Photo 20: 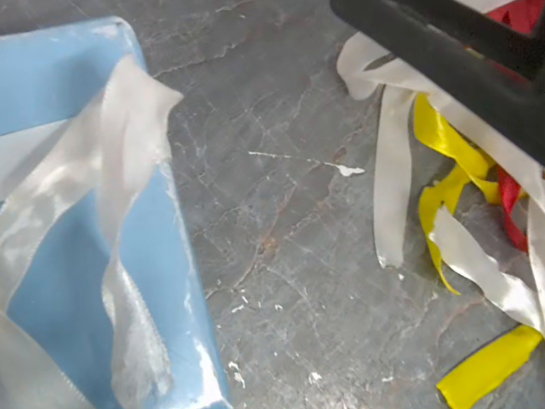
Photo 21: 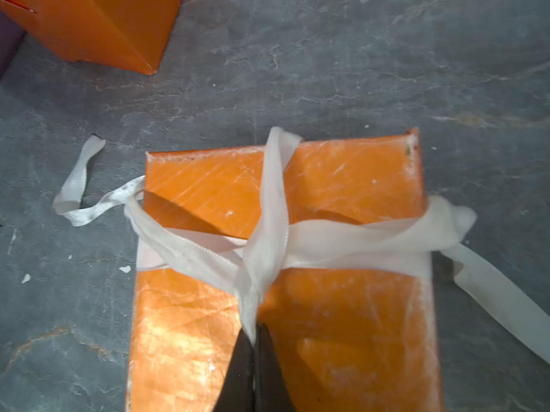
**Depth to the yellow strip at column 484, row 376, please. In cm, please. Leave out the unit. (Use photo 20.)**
28.0

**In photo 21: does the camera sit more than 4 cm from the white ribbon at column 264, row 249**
Yes.

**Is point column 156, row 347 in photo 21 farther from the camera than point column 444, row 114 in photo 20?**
No.

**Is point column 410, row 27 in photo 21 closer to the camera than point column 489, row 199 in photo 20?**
Yes.

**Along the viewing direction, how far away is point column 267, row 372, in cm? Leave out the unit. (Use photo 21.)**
6.9

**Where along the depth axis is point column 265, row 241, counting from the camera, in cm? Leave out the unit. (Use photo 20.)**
24.7

